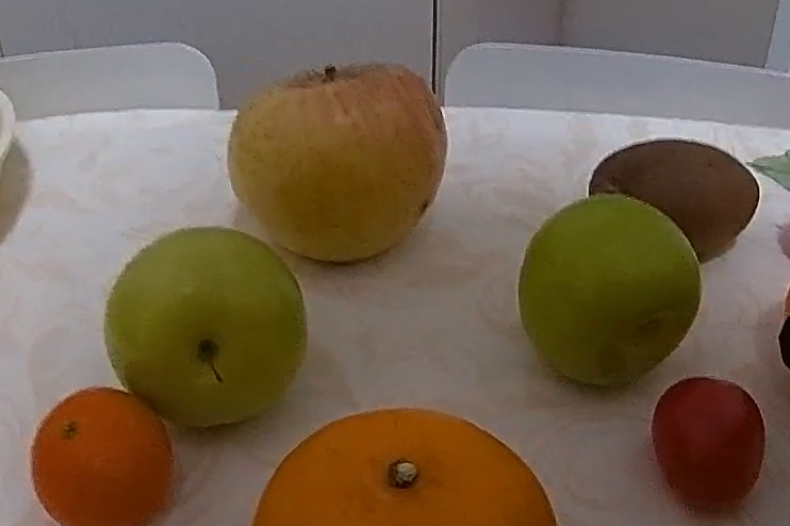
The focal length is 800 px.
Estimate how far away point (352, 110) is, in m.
0.233
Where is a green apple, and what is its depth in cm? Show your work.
Location: (208, 311)
Edges: (105, 340), (305, 312)
Size in pixels = √((305 - 105)² + (340 - 312)²) = 202 px
Actual size ≈ 5.3 cm
Distance = focal length × actual size / size in pixels = 800 × 5.3 / 202 = 21.0 cm
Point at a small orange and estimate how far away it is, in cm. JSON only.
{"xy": [101, 464], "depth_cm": 17.6}
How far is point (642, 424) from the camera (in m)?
0.221
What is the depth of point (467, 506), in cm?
13.1
